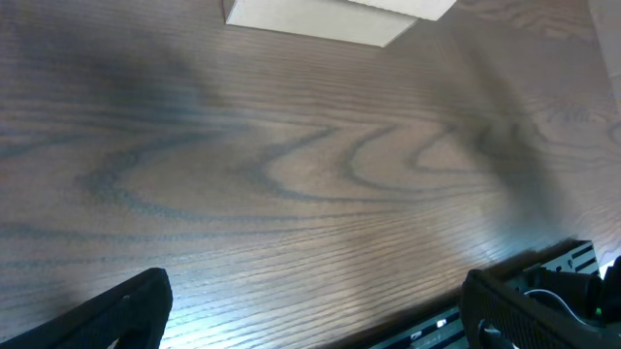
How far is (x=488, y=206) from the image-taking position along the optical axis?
42.8cm

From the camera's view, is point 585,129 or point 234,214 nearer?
point 234,214

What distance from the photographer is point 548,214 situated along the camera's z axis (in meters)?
0.502

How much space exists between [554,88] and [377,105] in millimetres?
448

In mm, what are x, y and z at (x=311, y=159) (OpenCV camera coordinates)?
(-1, -15, 306)

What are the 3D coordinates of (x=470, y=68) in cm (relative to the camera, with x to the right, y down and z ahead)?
(23.1, -15.7, 45.8)

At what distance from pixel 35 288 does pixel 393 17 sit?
36.7 centimetres

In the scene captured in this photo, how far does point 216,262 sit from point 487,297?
0.210 m

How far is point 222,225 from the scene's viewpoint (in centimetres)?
25.6

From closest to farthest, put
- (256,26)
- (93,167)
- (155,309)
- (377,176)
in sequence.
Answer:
(155,309), (93,167), (256,26), (377,176)

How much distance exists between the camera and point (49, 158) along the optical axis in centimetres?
20.9

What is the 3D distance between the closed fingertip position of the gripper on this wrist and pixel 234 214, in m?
0.179

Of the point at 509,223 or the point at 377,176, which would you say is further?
the point at 509,223

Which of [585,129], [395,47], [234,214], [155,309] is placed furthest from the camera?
[585,129]

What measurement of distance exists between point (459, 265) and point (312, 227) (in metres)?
0.208

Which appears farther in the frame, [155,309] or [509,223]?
[509,223]

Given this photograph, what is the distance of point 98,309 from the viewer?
6.7cm

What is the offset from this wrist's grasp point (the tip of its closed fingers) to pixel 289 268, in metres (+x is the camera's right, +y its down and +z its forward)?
(-0.019, 0.048, 0.183)

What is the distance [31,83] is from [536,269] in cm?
55.2

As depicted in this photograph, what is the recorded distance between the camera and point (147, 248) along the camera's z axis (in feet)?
0.747

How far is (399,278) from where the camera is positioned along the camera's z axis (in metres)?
0.335

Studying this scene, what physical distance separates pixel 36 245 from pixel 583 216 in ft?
2.470

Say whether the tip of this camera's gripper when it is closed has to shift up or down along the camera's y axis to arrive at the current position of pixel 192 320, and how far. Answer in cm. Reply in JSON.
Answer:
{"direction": "down", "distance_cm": 7.5}

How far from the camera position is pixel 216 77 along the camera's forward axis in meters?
0.273

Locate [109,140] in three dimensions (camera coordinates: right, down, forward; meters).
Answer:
(-0.148, -0.026, 0.227)

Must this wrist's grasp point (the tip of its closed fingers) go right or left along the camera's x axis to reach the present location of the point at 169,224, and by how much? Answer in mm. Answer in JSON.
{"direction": "left", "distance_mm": 107}

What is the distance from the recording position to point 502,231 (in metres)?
0.434
